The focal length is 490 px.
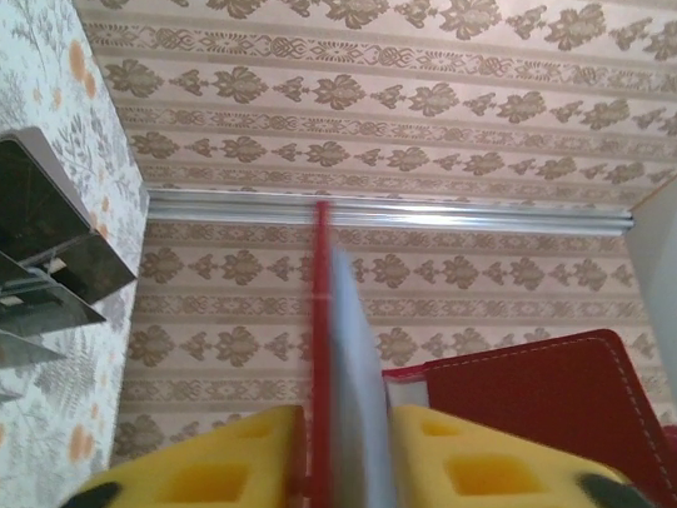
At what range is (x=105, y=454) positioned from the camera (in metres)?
0.639

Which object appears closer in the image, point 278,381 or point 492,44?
point 492,44

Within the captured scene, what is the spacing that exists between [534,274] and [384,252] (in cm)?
29.9

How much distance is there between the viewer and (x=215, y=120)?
706 mm

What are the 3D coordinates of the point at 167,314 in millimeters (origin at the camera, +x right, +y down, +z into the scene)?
(-284, 100, 809)

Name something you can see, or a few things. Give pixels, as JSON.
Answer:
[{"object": "greyish inner pocket", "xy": [337, 347]}]

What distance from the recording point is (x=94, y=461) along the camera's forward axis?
59.6 cm

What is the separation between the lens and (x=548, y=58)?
62.6 centimetres

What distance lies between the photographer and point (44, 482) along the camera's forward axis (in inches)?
18.17

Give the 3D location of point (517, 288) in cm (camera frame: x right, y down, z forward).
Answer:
(33.9, 6.5, 92.2)

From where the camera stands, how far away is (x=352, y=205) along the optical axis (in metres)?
0.912

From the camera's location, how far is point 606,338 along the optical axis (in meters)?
0.138

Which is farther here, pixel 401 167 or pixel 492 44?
pixel 401 167

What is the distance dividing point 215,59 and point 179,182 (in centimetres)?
29.1

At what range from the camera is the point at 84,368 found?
551 millimetres

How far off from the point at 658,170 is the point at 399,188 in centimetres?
48.0

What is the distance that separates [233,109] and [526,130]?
44.9cm
